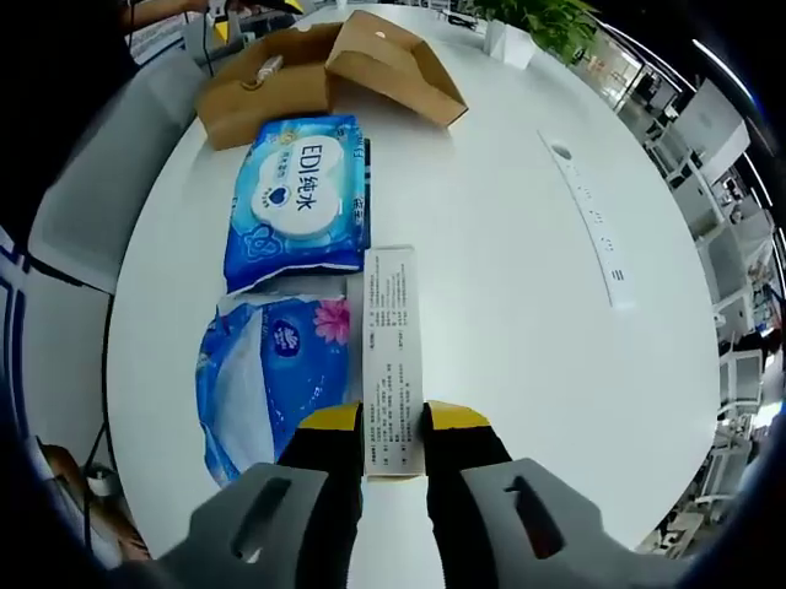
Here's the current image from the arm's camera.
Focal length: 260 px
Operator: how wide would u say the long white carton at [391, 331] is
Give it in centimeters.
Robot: Around 2.9cm across.
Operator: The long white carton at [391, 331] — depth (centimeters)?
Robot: I'd say 13.1cm.
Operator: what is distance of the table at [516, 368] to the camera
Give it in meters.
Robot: I'd say 0.186m.
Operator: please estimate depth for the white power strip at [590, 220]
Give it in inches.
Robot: The white power strip at [590, 220] sits about 10.1in away.
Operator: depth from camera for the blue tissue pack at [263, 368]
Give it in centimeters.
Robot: 11.6cm from the camera.
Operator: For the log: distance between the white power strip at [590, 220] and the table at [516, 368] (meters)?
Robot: About 0.230m, straight-line.
